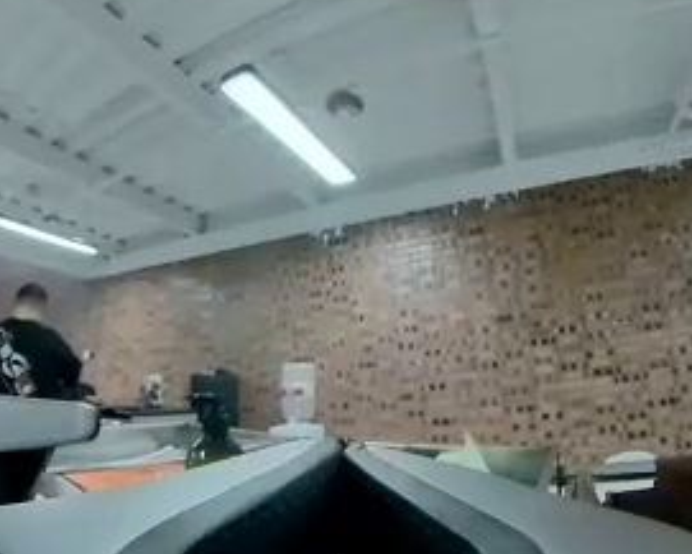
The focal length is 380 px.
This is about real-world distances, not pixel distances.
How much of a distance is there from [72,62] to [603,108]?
16.954 feet

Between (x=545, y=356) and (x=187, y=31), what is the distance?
13.925ft

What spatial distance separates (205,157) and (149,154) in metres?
0.71

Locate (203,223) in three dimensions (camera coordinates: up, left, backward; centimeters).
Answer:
(87.4, 235.3, -601.9)

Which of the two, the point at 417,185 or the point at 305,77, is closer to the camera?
the point at 305,77

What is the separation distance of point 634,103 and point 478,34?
224.2 centimetres

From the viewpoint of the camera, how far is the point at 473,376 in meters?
3.75

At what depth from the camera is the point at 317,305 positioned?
470.8cm

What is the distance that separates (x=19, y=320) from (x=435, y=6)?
3962 millimetres

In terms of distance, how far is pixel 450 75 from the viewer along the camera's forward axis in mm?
3069

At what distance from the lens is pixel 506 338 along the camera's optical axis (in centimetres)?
369.6

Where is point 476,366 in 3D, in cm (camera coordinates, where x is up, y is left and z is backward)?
(-90.9, -131.5, -376.2)

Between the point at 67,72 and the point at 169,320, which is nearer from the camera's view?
the point at 67,72

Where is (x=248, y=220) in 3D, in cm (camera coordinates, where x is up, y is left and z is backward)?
(84.2, 146.2, -561.2)

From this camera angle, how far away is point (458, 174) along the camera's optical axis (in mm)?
4275

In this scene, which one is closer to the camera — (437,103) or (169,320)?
(437,103)

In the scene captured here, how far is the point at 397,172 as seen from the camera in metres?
4.62

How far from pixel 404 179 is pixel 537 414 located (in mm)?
2994

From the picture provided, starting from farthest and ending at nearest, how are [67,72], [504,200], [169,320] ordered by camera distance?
[169,320] → [504,200] → [67,72]

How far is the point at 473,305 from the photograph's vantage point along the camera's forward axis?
3.91 m

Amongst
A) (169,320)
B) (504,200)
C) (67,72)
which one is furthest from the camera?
(169,320)

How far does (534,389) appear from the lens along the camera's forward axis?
347.0cm

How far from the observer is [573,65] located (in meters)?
2.85
